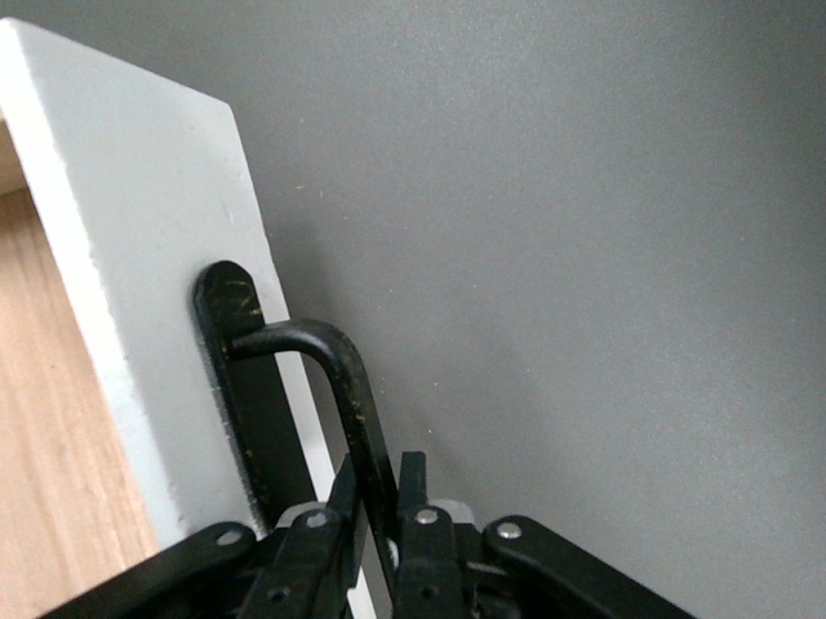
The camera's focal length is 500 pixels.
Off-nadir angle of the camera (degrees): 12 degrees
